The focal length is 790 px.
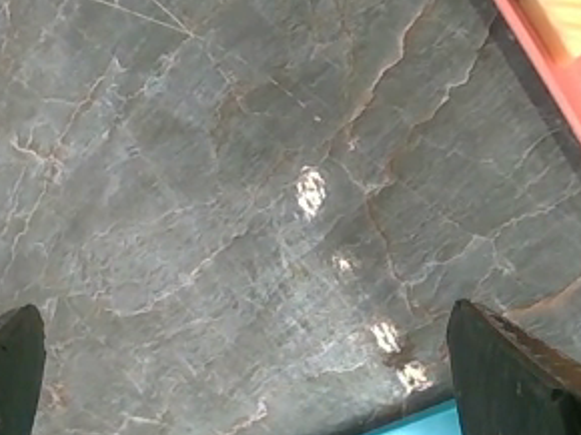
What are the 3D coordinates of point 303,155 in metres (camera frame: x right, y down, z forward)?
(0.004, -0.021, 0.268)

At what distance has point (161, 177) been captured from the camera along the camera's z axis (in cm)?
27.6

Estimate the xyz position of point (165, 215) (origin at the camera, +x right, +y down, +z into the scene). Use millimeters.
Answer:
(-45, -1, 278)

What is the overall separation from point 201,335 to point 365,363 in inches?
2.35

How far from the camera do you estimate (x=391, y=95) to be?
260 millimetres

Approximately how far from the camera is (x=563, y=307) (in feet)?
0.869

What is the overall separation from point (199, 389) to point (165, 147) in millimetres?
90

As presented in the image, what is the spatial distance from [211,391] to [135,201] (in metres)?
0.075

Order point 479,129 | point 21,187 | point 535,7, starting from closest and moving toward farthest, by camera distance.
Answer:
point 535,7
point 479,129
point 21,187

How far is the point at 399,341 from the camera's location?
275 mm

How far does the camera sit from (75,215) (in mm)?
282

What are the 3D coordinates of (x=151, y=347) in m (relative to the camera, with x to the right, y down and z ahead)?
(-0.052, 0.048, 0.288)

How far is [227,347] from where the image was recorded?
0.284 m

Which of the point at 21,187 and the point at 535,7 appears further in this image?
the point at 21,187

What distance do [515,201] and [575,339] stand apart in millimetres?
51

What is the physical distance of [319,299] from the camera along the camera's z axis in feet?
0.906

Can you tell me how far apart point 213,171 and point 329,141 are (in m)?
0.042

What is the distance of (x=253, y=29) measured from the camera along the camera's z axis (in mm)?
262

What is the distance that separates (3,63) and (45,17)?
23mm

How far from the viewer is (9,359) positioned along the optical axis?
125 millimetres

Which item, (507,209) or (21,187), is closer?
(507,209)

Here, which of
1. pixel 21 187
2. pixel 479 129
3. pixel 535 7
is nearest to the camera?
pixel 535 7
